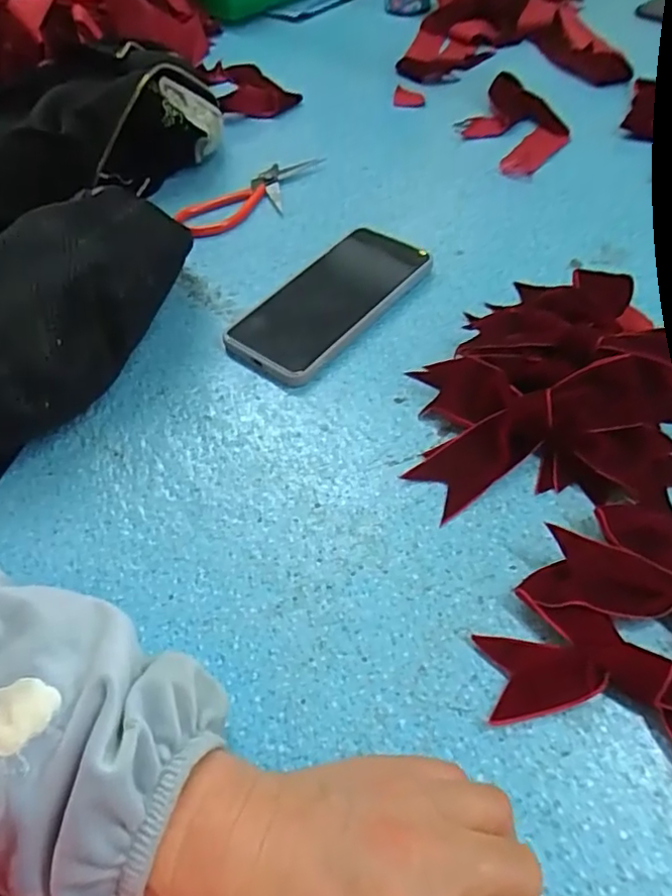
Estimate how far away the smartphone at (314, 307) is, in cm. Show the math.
Edges: (252, 368), (395, 238)
Actual span across the line of sight ≈ 14.6 cm
Span in the image = √((395 − 252)² + (368 − 238)²) = 193 px
Focal length ≈ 620 px
Distance = focal length × actual span ÷ span in the image = 620 × 14.6 ÷ 193 = 46.9 cm
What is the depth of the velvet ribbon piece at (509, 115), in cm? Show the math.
Edges: (492, 81), (565, 145)
Actual span across the line of sight ≈ 9.7 cm
Span in the image = √((565 − 492)² + (145 − 81)²) = 97 px
Distance = focal length × actual span ÷ span in the image = 620 × 9.7 ÷ 97 = 62.0 cm
